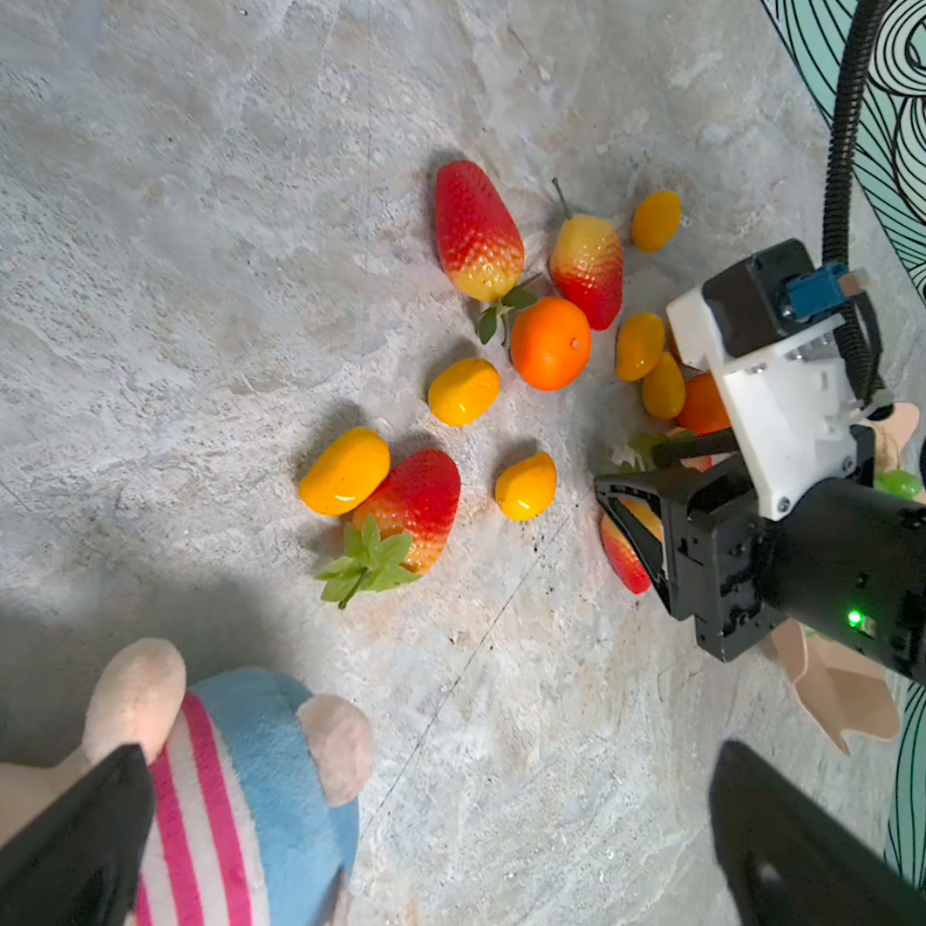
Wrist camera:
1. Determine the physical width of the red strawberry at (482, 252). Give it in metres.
Best guess: 0.036 m.
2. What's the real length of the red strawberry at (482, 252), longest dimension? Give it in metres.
Roughly 0.060 m at its longest.
